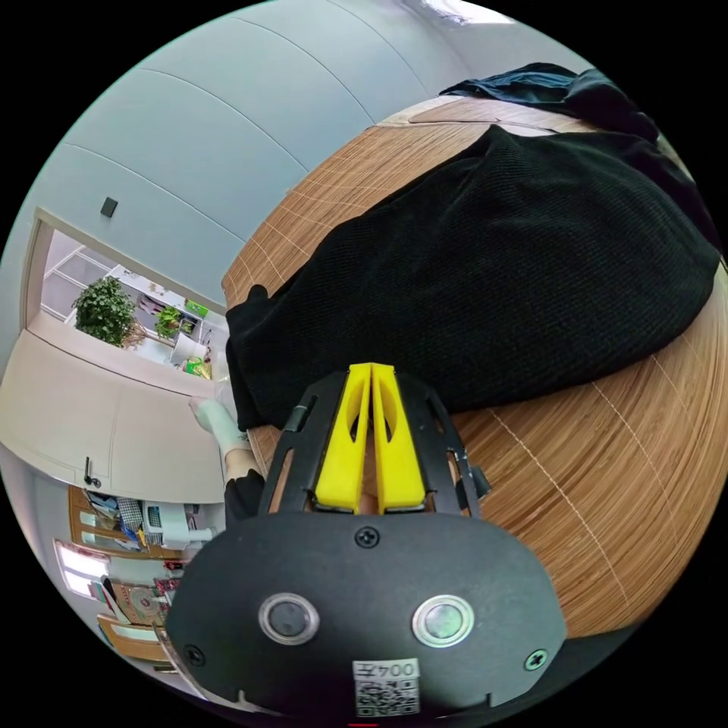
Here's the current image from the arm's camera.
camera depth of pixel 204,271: 1051 millimetres
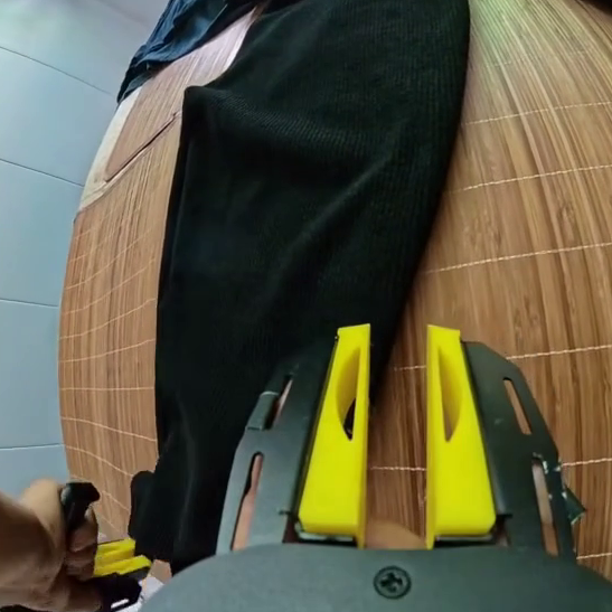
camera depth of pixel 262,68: 378 millimetres
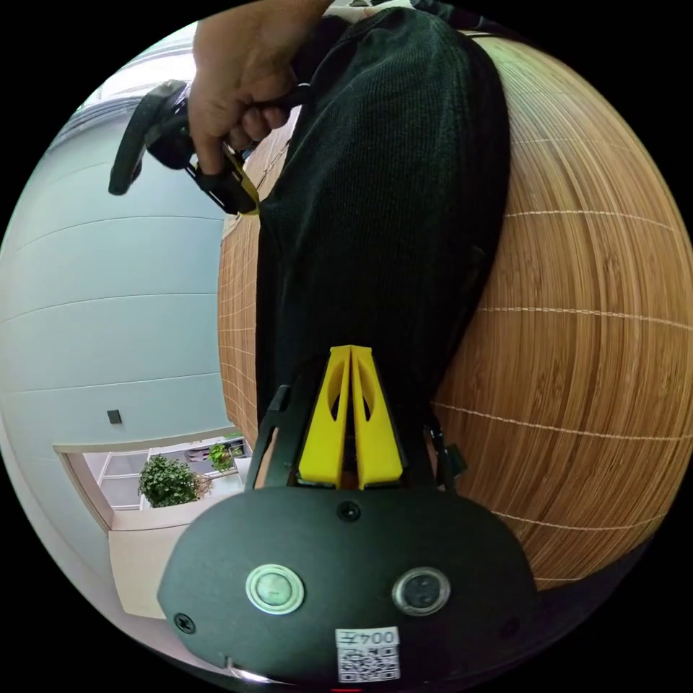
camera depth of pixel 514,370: 102 millimetres
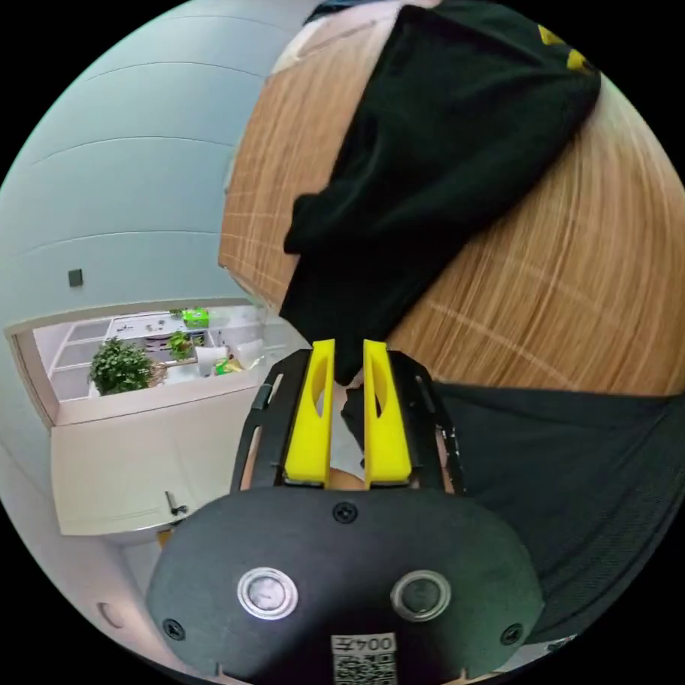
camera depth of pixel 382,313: 267 millimetres
